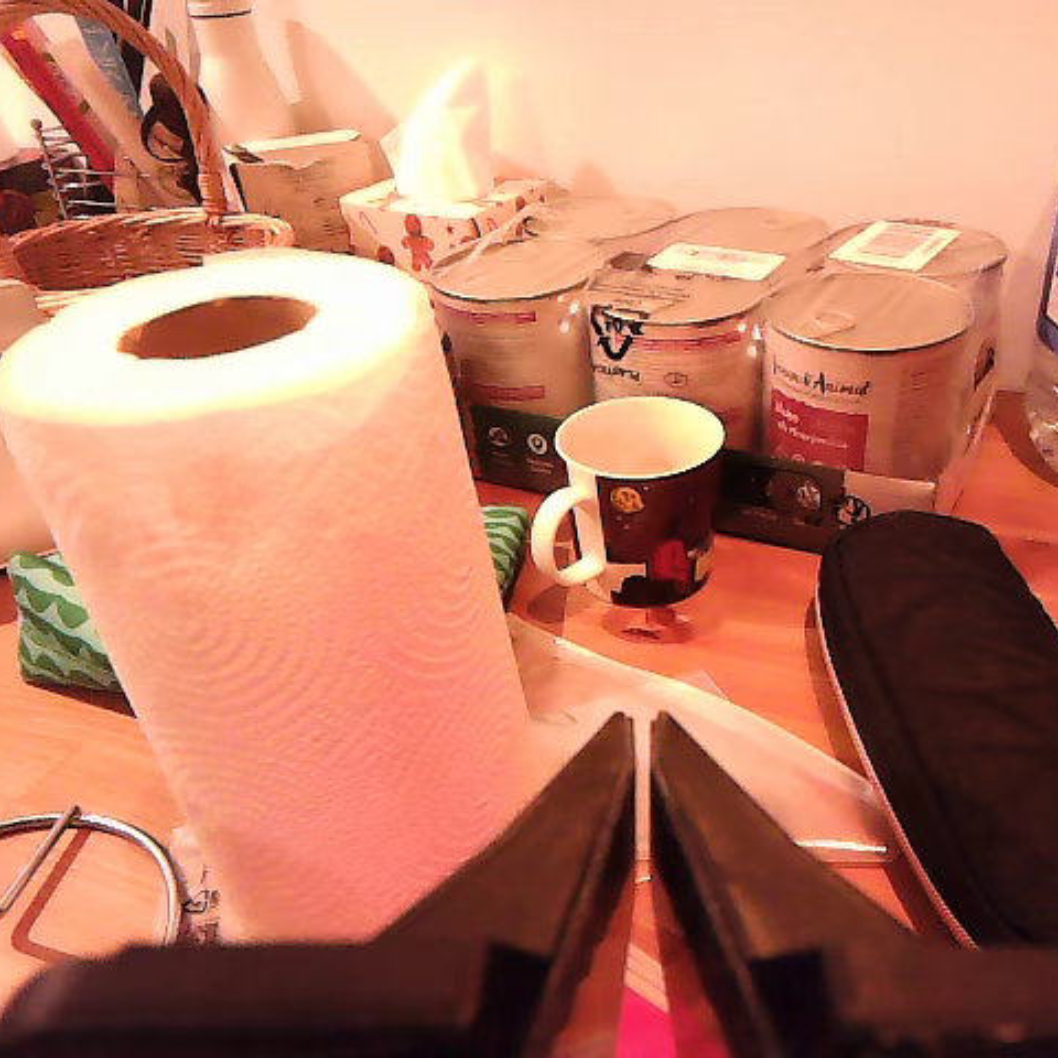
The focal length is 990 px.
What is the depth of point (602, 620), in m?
0.498
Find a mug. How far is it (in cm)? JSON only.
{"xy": [633, 497], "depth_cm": 46.1}
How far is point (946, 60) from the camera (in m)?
0.587
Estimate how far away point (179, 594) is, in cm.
24.1
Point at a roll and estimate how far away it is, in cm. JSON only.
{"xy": [283, 598], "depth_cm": 24.6}
